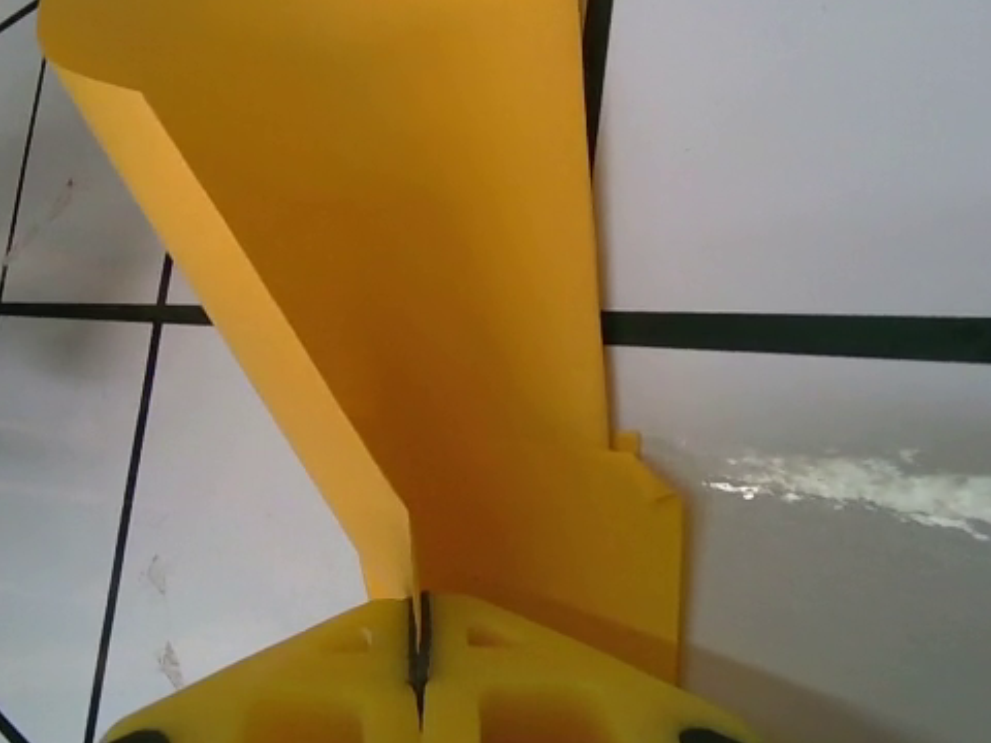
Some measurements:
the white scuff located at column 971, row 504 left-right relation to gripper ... right
